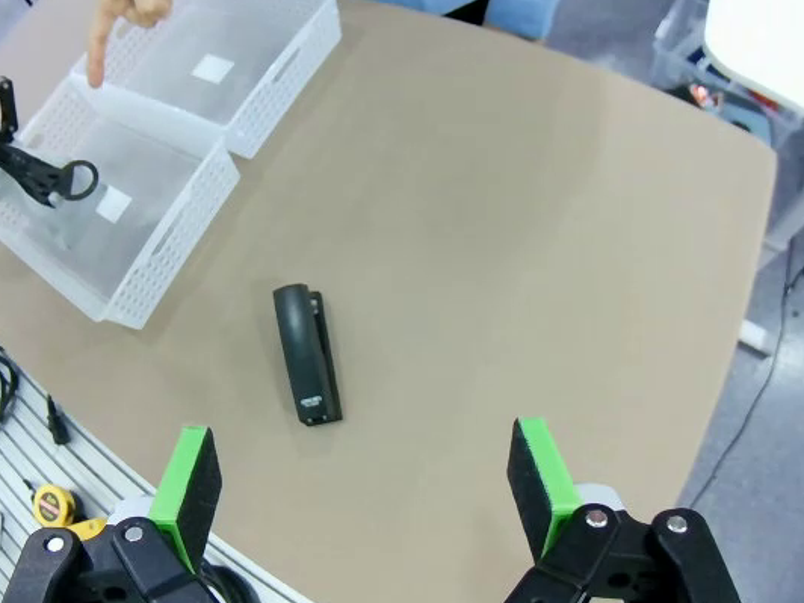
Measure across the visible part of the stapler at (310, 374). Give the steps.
Physical size ≈ 11.6 cm
Edges: (295, 285), (319, 423)
Size in pixels = √((319 - 295)² + (423 - 285)²) = 140 px
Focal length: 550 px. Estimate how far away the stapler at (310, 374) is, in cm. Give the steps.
Distance = focal length × physical size / size in pixels = 550 × 11.6 / 140 = 45.6 cm
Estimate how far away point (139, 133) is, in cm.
62.3
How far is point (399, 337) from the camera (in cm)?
47.3
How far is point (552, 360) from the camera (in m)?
0.438
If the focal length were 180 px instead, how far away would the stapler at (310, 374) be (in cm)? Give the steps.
Distance = focal length × physical size / size in pixels = 180 × 11.6 / 140 = 14.9 cm
